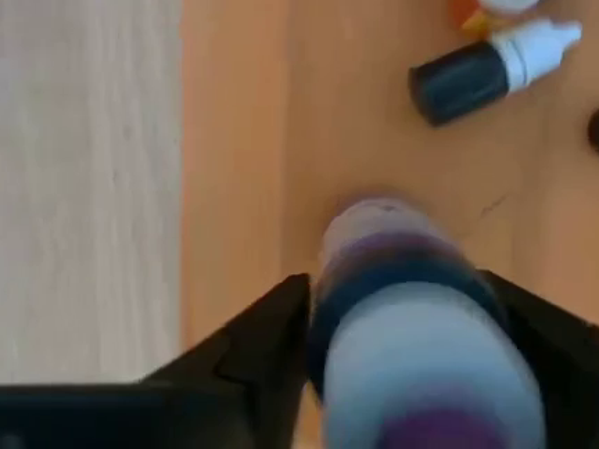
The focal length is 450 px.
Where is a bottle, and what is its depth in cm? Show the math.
Pixel: (495, 67)
Endpoints: (415, 101), (579, 34)
Apparent size = sqrt((579 - 415)^2 + (101 - 34)^2) = 177 px
True size: about 5.2 cm
Distance = focal length * true size / apparent size = 450 * 5.2 / 177 = 13.2 cm
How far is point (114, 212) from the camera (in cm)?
14.6
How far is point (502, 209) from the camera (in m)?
0.145
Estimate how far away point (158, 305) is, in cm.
15.2
